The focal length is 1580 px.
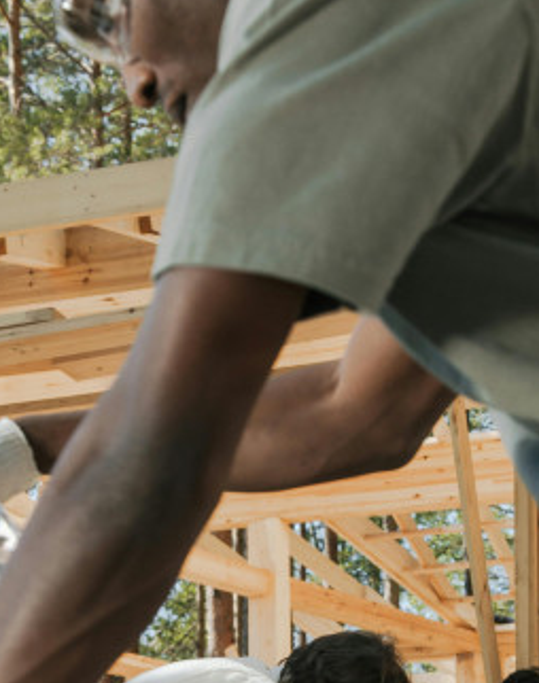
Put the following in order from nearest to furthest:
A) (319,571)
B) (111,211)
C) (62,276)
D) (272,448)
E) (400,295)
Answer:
(400,295), (272,448), (111,211), (62,276), (319,571)

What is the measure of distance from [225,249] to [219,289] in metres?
0.03

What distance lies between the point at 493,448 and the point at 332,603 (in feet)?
8.21

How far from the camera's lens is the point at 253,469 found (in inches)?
67.9

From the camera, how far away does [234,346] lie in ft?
3.15

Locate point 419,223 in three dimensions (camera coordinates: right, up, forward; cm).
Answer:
(9, 7, 97)

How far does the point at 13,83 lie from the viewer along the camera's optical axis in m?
17.8

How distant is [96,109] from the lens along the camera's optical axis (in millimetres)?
17145

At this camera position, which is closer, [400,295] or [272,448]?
[400,295]

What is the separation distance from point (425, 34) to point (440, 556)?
24319mm

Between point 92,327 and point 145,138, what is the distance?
1070cm

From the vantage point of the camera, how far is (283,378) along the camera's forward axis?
1.77 meters

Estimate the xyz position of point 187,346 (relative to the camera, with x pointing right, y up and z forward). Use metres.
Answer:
(-0.05, 0.00, 0.95)

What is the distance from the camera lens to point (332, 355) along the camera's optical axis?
7652 mm

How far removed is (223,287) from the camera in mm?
952

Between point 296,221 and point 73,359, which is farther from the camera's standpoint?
point 73,359

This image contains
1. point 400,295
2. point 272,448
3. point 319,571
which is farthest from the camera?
point 319,571

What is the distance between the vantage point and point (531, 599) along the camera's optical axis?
613 centimetres

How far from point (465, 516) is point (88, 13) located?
5.51 m

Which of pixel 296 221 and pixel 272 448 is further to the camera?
pixel 272 448

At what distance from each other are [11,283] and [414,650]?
286 inches

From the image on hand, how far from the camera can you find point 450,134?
985mm

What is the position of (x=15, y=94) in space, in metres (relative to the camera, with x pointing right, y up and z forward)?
(-2.84, 2.76, 17.77)
